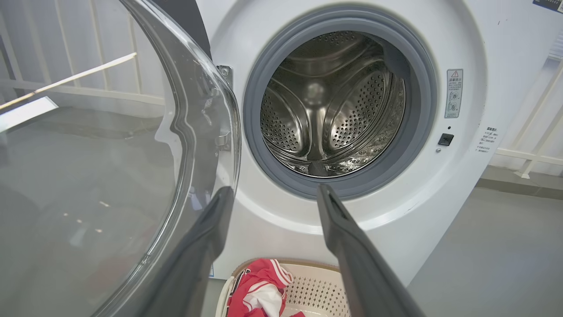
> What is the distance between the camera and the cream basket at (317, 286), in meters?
Maybe 0.496 meters.
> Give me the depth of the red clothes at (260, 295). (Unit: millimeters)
Depth: 411 millimeters.
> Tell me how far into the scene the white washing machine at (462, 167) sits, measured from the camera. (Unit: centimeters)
The camera is 38.6 centimeters from the white washing machine at (462, 167).
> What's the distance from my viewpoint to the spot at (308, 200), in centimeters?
Estimated at 45.2 centimeters.
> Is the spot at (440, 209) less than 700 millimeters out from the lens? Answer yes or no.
Yes
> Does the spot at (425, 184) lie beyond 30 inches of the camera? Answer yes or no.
No
